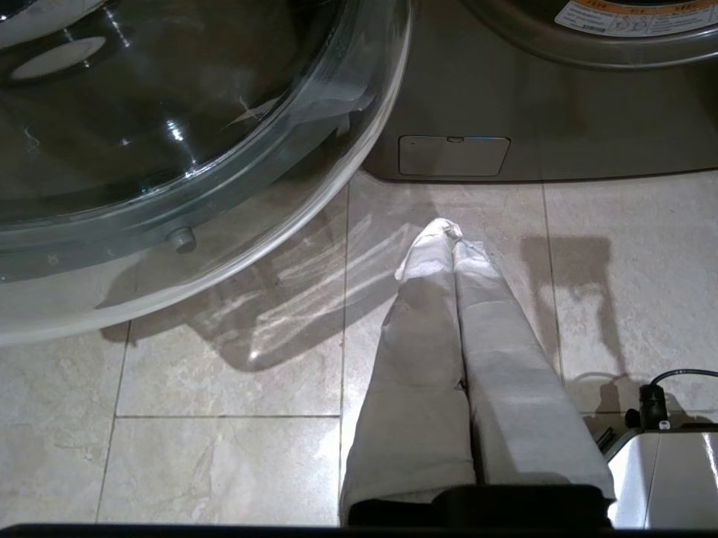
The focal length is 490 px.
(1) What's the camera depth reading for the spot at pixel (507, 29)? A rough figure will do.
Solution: 51 centimeters
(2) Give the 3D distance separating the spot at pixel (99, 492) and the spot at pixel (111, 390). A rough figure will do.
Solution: 14 centimeters
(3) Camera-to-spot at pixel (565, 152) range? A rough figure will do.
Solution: 72 centimeters
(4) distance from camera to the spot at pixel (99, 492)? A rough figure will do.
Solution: 72 centimeters
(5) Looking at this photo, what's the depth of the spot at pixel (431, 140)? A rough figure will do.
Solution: 71 centimeters
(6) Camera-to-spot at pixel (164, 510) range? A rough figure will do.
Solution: 70 centimeters
